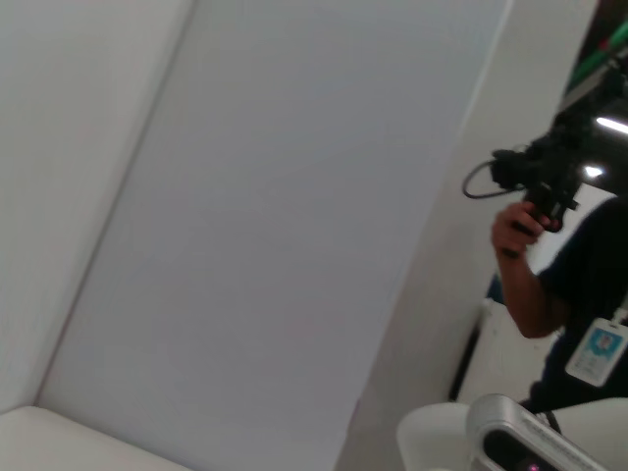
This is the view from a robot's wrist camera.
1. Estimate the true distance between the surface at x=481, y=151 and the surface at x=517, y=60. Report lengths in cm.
Just about 29.5 cm.
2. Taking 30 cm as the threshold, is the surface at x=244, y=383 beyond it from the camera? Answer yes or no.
yes
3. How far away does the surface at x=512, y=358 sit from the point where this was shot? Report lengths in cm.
I'd estimate 155.8 cm.
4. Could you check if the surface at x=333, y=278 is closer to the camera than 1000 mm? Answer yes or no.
yes
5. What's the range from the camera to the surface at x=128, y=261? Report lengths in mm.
Maybe 786 mm.
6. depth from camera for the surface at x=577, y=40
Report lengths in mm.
Its depth is about 1734 mm.
